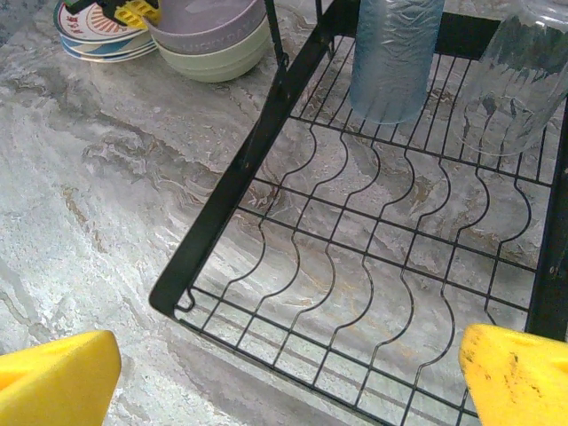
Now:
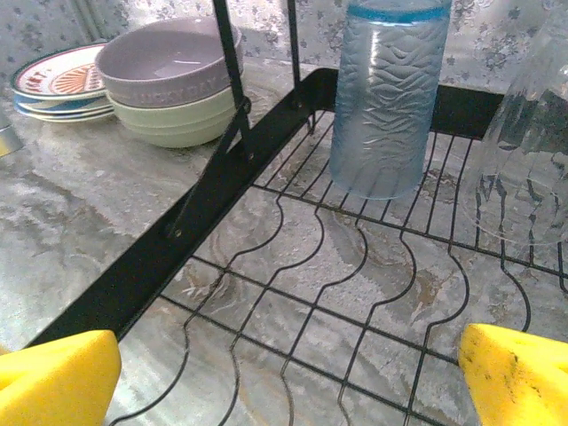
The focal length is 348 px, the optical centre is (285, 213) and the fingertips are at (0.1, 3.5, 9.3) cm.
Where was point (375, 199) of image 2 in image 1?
[386, 123]
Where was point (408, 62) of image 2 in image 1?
[417, 4]
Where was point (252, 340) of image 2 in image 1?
[304, 232]
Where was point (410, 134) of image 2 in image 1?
[417, 66]
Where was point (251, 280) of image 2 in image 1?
[297, 192]
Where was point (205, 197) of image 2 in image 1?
[260, 134]
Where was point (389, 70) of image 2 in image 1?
[401, 12]
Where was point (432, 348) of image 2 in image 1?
[423, 230]
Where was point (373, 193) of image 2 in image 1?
[384, 119]
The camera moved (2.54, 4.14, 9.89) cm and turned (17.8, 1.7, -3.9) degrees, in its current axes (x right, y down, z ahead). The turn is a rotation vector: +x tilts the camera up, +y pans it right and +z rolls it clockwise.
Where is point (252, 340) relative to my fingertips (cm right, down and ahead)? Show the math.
Match in image 1: (304, 232)
Lens distortion: small
With the camera's turn undone = (304, 232) rotated by (-17.8, -1.7, 3.9) degrees = (289, 347)
Shift in x = 289 - 252 = 37 px
Pixels from centre = 289 - 285 = 4 px
Depth = (focal length × move right - pixels from centre × move ahead) / shift = (348 × 2.54 - 4 × 9.89) / 37 = (883.92 - 39.56) / 37 = 844.36 / 37 = 22.8 cm
Right of the camera = (x - centre x) × depth / focal length = (252 - 285) × 22.8 / 348 = -2.2 cm
Down from the camera = (y - centre y) × depth / focal length = (340 - 213) × 22.8 / 348 = 8.3 cm
From the fingertips = (right, down, depth) - fingertips = (-2.2, 8.3, 22.8) - (0.1, 3.5, 9.3) = (-2.3, 4.8, 13.5) cm
Would closing now pinch that exact spot? no
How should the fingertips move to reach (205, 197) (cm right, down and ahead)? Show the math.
Match in image 1: (260, 134)
Lens distortion: small
With the camera's turn undone = (260, 134) rotated by (-17.8, -1.7, 3.9) degrees = (252, 242)
Shift in x = 252 - 205 = 47 px
Pixels from centre = 252 - 285 = -33 px
Depth = (focal length × move right - pixels from centre × move ahead) / shift = (348 × 2.54 - (-33) × 9.89) / 47 = (883.92 - (-326.37)) / 47 = 1210.29 / 47 = 25.8 cm
Right of the camera = (x - centre x) × depth / focal length = (205 - 285) × 25.8 / 348 = -5.9 cm
Down from the camera = (y - centre y) × depth / focal length = (197 - 213) × 25.8 / 348 = -1.2 cm
From the fingertips = (right, down, depth) - fingertips = (-5.9, -1.2, 25.8) - (0.1, 3.5, 9.3) = (-6.0, -4.7, 16.5) cm
Would closing now pinch that exact spot? no
